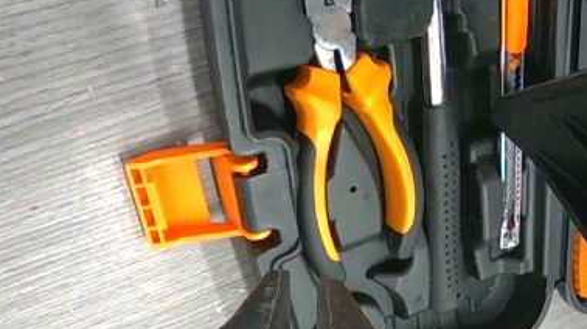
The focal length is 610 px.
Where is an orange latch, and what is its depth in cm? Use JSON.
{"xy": [187, 194], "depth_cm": 23.6}
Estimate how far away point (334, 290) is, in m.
0.128
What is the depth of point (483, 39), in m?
0.243
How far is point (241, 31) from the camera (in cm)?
19.9
